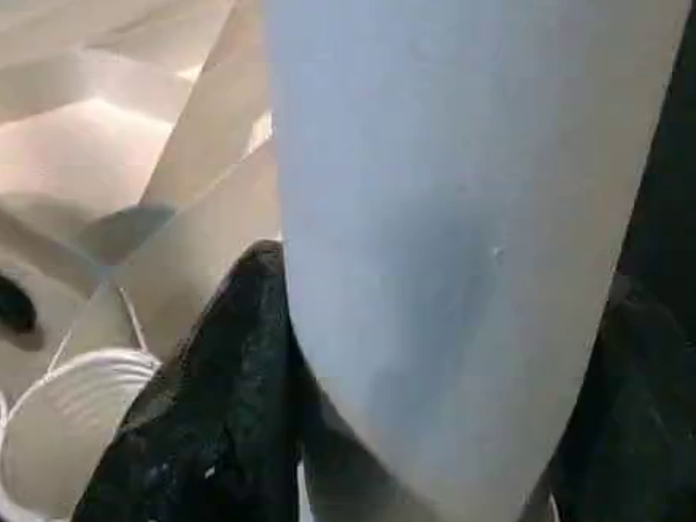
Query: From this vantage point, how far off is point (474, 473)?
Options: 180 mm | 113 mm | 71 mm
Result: 71 mm
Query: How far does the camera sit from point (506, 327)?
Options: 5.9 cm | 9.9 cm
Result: 5.9 cm
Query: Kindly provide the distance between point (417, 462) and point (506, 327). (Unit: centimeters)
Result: 2.1 cm
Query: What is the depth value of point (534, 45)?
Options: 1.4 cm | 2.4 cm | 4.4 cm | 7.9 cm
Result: 4.4 cm
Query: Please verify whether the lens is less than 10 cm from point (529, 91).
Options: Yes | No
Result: Yes
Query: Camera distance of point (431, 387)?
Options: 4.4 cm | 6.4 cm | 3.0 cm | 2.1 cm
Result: 6.4 cm
